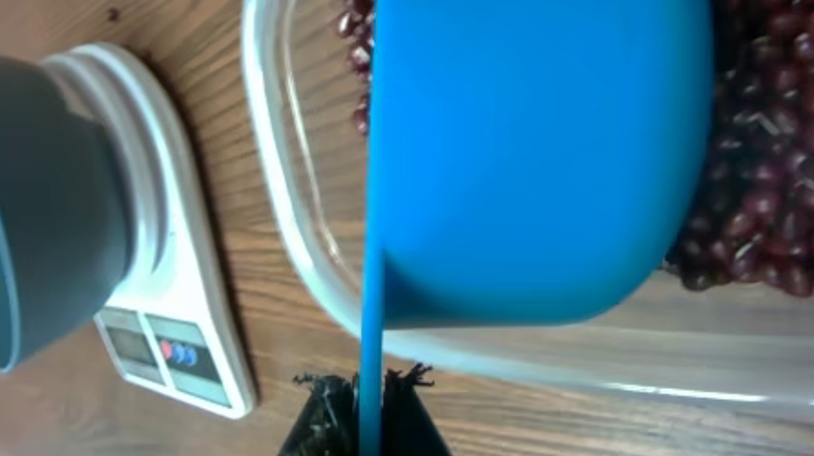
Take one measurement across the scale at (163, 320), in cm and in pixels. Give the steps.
True span ≈ 21.7 cm
Edges: (93, 44), (188, 404)
Apparent span = √((188 − 93)² + (404 − 44)²) = 372 px
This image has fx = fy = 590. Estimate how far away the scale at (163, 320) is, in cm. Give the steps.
Depth = focal length × true span ÷ apparent span = 590 × 21.7 ÷ 372 = 34.4 cm
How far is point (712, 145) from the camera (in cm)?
12.3
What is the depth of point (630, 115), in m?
0.09
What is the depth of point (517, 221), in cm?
8.9
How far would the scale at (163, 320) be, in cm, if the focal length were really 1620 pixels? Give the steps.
Depth = focal length × true span ÷ apparent span = 1620 × 21.7 ÷ 372 = 94.5 cm
